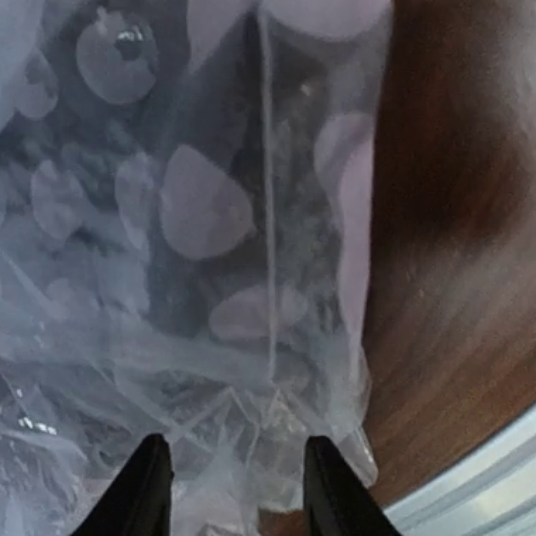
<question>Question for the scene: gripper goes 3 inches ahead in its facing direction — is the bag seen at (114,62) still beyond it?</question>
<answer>No.</answer>
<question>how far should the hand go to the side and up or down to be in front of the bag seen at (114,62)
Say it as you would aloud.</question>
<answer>Left one inch, up three inches.</answer>
